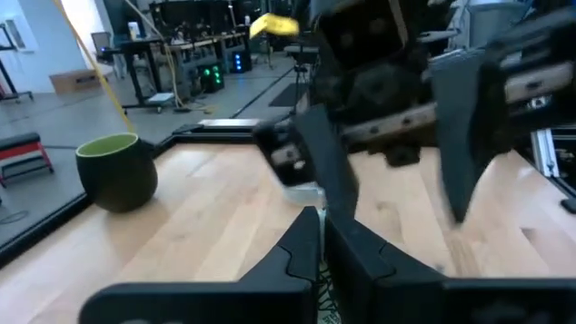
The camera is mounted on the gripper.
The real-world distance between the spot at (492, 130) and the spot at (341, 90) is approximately 8.5 centimetres.
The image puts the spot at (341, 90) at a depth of 18.5 centimetres.
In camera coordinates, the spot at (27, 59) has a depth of 512.4 centimetres.
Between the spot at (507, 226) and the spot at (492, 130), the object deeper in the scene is the spot at (507, 226).
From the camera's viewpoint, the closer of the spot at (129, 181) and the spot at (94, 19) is the spot at (129, 181).
